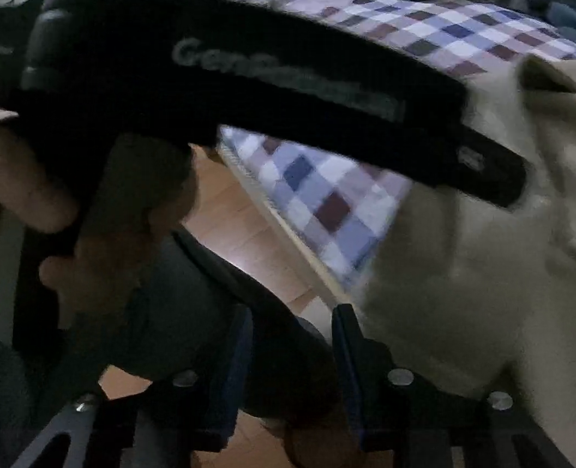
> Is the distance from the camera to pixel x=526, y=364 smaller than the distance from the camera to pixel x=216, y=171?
Yes
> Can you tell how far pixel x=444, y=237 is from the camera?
0.144 metres
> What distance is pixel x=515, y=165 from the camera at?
0.080 metres
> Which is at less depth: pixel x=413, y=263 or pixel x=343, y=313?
Pixel x=343, y=313
